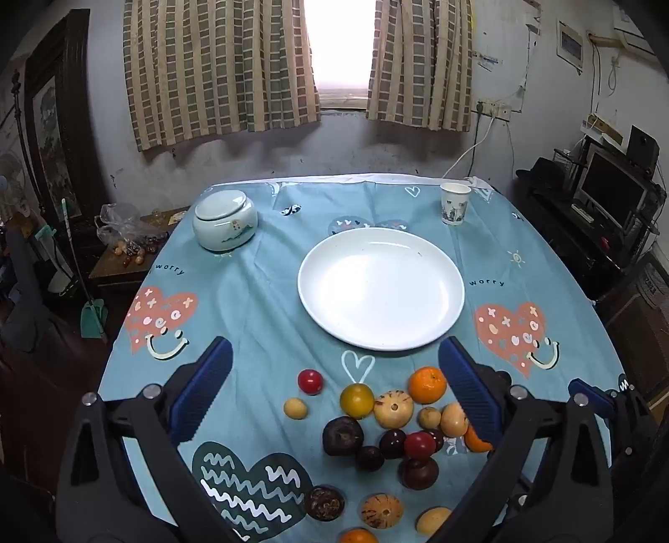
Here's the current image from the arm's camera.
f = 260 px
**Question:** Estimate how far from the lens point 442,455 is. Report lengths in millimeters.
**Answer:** 210mm

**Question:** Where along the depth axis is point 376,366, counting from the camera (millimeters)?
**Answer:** 301mm

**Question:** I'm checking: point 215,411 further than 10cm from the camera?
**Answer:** yes

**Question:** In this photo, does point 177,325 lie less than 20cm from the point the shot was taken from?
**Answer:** no

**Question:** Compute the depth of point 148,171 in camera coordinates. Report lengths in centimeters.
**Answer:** 101.1cm

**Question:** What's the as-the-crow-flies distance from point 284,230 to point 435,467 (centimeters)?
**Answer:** 46.9cm

